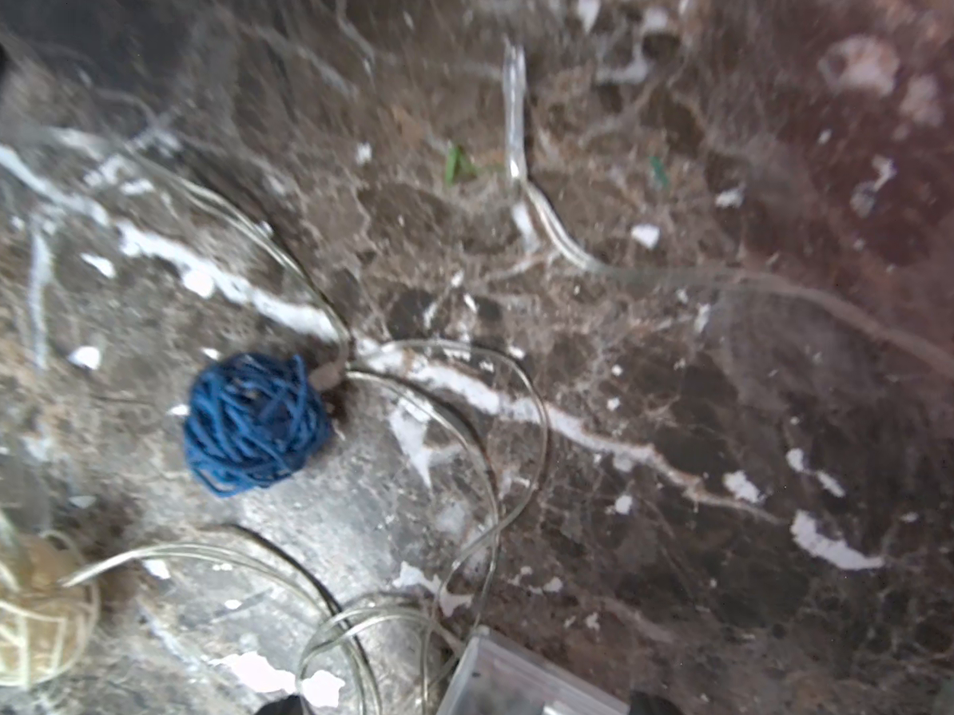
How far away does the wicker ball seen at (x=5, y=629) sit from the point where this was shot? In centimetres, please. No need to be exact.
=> around 11 cm
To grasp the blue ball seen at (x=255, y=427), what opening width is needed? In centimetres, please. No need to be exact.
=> around 3 cm
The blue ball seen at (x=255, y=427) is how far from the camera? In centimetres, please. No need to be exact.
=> around 11 cm
